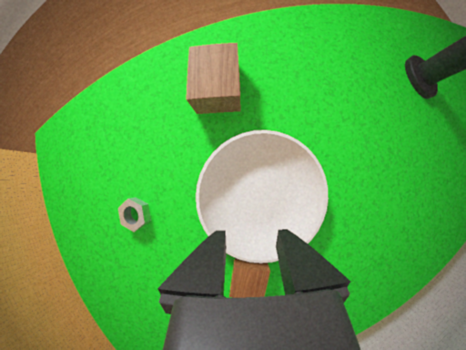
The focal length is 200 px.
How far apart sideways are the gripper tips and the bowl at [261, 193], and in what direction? About 0.8 in to the right, I think.
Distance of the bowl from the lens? Around 9.4 in.
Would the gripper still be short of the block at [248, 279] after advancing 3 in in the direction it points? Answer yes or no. No.
